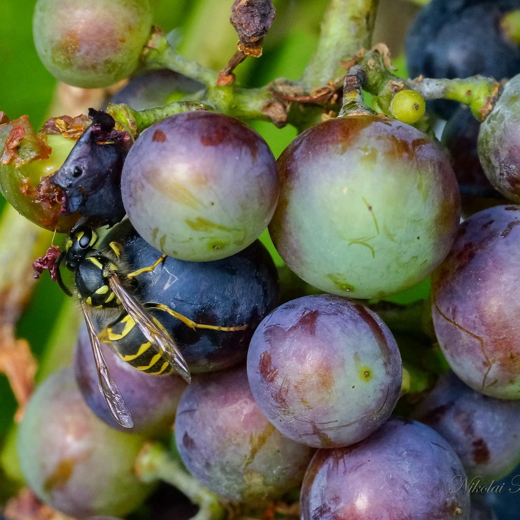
<question>how wide the grape with brown spot at (324, 370) is?</question>
<answer>1.4 cm</answer>
<question>will need to grip the ripening grape at (364, 206), how wide is it</question>
<answer>1.5 cm</answer>
<question>distance camera the green grape at (29, 168)</question>
<answer>9.2 cm</answer>
